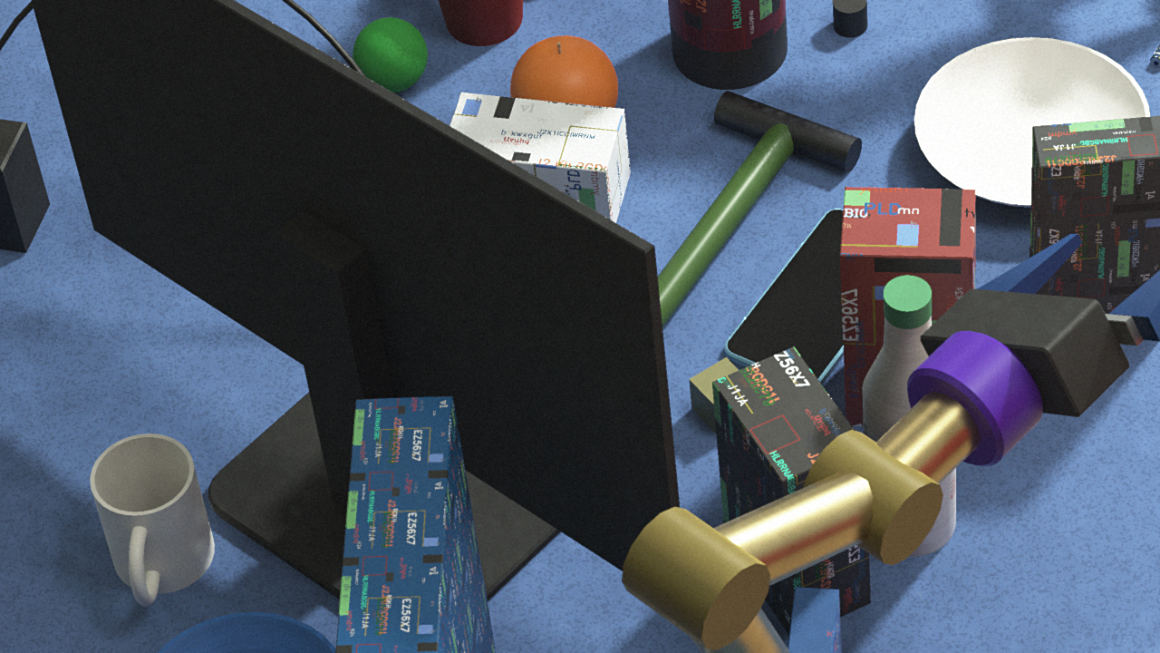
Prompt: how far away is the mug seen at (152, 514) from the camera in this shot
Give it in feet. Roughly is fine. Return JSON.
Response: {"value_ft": 8}

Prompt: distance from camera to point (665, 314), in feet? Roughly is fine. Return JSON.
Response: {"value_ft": 8}

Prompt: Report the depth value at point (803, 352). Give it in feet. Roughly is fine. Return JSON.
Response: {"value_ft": 8}

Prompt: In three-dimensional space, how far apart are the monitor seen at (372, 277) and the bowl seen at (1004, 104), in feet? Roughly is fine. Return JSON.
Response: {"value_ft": 2}

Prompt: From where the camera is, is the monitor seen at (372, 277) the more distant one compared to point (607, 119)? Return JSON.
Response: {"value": false}

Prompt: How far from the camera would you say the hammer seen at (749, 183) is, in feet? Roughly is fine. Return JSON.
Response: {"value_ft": 8}

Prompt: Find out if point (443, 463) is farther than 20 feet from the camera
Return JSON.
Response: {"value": false}

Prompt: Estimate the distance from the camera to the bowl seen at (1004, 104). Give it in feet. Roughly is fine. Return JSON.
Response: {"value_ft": 9}

